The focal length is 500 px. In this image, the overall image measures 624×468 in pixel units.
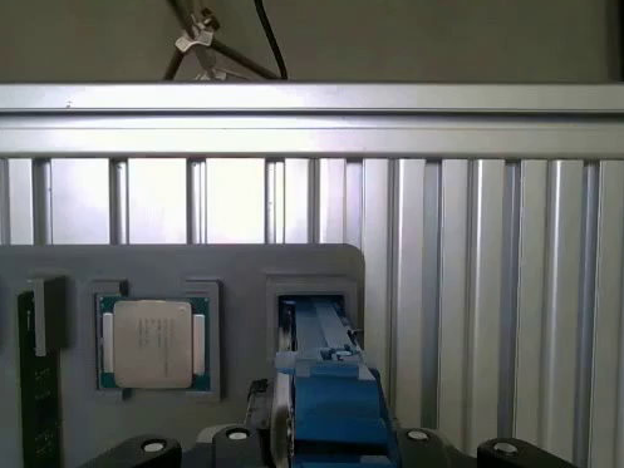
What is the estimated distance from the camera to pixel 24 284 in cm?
23.1

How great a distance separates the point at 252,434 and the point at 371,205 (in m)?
0.160

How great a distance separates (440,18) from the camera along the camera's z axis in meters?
1.098

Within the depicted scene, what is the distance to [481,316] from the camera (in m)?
0.258

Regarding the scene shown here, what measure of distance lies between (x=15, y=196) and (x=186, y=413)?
14.0cm

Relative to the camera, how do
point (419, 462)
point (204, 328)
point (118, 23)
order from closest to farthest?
point (419, 462)
point (204, 328)
point (118, 23)

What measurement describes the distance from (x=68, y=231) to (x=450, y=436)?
221mm

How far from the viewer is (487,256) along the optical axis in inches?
10.20

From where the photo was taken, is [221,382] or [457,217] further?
[457,217]

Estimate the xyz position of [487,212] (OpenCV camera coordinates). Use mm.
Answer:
(89, -11, 259)

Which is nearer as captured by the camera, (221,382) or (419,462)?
(419,462)

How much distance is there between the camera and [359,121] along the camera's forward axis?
0.255 m

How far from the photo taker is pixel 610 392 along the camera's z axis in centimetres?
26.3

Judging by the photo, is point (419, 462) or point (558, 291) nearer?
point (419, 462)

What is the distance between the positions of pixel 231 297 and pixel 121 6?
1043mm

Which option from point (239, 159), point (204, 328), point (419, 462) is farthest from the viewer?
point (239, 159)

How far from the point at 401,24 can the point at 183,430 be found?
3.421 feet

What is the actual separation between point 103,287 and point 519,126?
0.223 meters

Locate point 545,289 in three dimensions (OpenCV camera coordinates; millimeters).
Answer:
(119, 29, 262)

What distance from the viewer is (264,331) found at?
0.242 meters

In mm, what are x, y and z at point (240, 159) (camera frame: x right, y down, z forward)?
(-36, -37, 250)

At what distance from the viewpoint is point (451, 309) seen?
10.13 inches

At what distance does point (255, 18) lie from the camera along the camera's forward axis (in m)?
1.069
